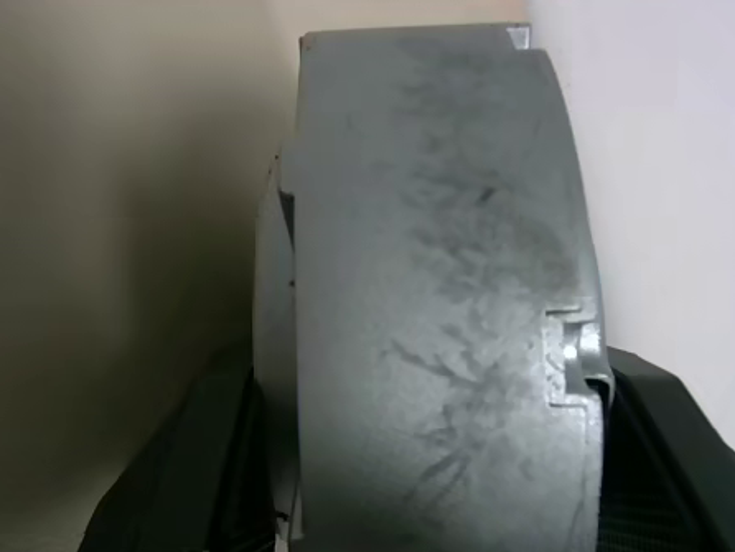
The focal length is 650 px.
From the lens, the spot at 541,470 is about 63 millimetres away.
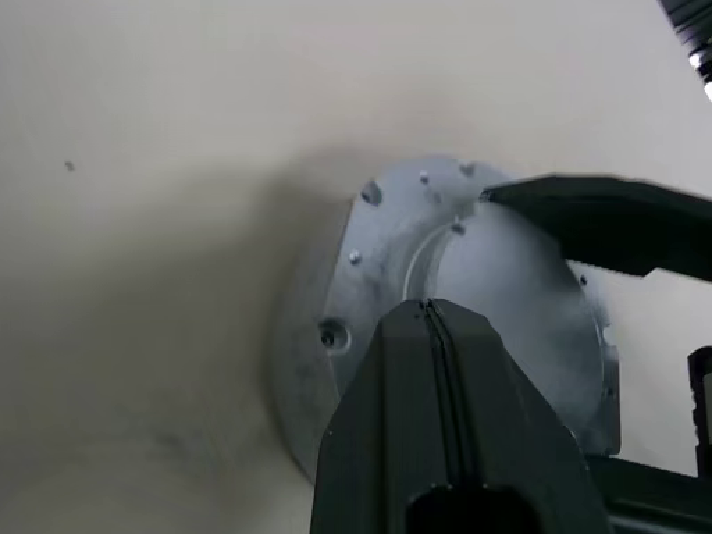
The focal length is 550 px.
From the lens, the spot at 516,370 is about 71 millimetres away.
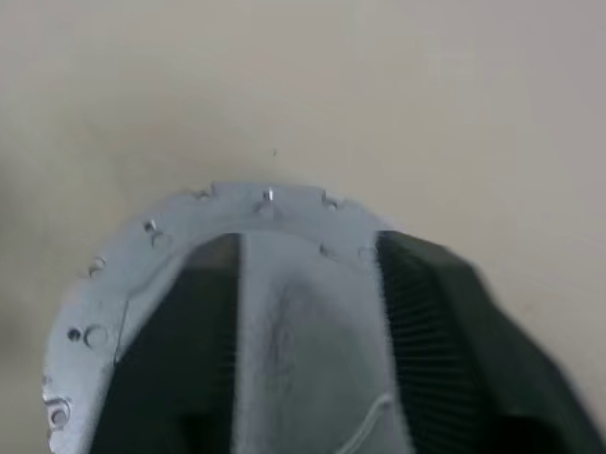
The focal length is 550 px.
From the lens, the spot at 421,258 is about 84 millimetres away.
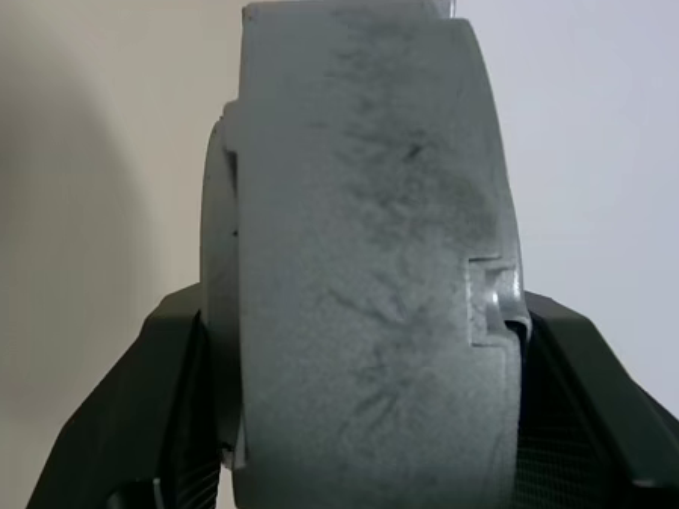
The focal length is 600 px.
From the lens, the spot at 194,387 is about 68 millimetres away.
